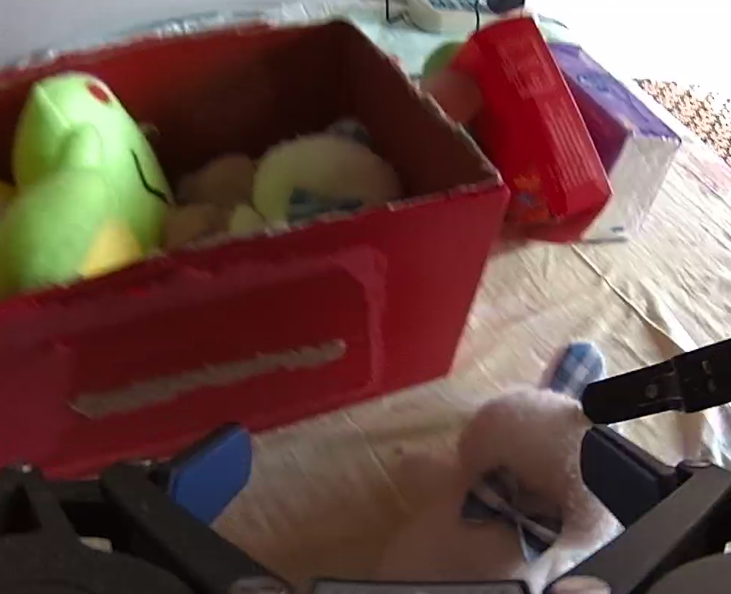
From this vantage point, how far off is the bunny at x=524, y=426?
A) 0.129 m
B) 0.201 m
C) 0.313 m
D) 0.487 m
B
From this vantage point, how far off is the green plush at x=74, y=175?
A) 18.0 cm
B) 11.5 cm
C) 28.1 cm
A
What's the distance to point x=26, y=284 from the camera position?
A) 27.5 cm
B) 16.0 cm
B
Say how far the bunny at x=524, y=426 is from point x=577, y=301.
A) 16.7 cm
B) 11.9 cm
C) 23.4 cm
A
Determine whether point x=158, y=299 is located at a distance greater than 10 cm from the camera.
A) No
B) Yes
B
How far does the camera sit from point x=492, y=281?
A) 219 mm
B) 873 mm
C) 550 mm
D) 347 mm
D
